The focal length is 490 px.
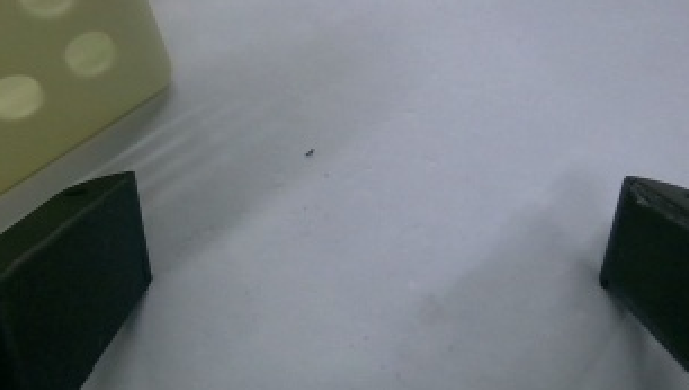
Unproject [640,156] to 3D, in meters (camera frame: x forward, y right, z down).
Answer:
(0.110, 0.067, -0.009)

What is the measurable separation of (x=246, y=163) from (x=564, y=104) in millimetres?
75

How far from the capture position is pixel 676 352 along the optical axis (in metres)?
0.071

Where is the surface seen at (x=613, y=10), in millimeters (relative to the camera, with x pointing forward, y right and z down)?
(131, 72, -49)

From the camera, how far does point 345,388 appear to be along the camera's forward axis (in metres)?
0.087

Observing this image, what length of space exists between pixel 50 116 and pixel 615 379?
121 millimetres

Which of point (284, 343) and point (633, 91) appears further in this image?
point (633, 91)

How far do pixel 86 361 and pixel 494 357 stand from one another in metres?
0.069

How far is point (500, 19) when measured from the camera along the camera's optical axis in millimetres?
128

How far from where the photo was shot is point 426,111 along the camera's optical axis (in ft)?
0.375

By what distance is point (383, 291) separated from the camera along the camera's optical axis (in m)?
0.095

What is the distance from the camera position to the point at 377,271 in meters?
0.097

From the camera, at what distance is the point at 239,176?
0.348ft

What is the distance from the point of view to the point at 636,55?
0.406ft

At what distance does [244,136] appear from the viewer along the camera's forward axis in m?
0.110

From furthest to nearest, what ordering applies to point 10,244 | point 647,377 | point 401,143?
point 401,143, point 647,377, point 10,244

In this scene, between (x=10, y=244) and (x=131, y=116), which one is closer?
(x=10, y=244)

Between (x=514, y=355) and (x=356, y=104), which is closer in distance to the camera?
(x=514, y=355)

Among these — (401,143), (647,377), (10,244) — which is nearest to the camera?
(10,244)

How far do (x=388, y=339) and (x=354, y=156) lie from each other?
0.040m

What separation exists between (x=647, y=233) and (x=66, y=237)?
0.283 feet

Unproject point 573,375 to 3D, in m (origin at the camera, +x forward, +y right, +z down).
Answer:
(0.089, 0.042, 0.033)

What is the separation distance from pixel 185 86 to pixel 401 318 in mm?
73
